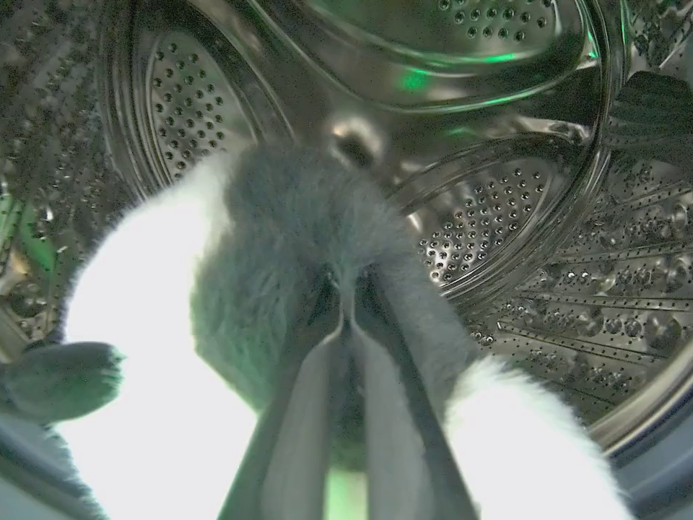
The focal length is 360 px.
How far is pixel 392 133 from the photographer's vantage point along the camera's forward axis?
1.265 feet

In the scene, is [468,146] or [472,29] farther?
[468,146]

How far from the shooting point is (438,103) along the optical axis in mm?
361

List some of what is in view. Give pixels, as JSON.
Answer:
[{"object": "plush laundry", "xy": [273, 216]}]

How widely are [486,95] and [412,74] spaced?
0.261ft

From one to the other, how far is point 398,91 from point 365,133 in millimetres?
56

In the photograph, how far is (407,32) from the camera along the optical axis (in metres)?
0.326

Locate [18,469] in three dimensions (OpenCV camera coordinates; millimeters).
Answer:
(-150, 95, 157)

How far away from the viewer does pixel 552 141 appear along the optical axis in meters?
0.374

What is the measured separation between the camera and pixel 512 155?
0.391m

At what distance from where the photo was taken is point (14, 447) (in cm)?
16.0

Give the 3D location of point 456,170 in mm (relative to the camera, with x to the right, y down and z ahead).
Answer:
(126, -104, 408)

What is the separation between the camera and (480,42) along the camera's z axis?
1.080ft

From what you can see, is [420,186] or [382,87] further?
[420,186]

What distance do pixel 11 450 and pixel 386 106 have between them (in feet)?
1.248

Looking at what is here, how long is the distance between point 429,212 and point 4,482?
410 mm

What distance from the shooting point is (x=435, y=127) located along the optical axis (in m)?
0.378
